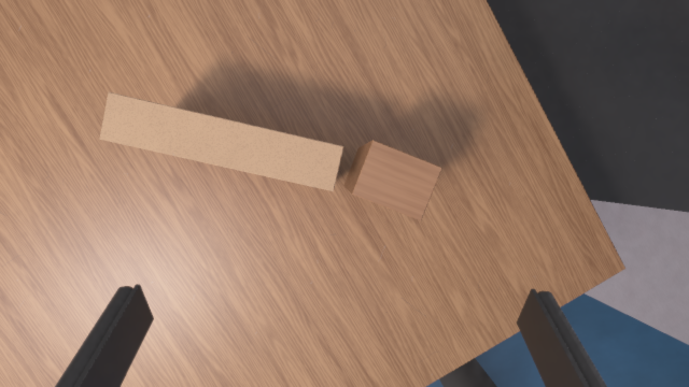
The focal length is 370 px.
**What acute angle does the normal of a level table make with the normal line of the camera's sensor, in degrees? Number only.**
5

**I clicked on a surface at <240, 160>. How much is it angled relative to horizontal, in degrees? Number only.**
0

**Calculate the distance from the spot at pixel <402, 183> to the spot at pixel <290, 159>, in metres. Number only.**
0.105

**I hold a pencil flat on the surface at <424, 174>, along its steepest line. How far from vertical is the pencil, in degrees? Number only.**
90

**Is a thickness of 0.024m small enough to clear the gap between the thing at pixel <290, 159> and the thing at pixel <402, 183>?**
no

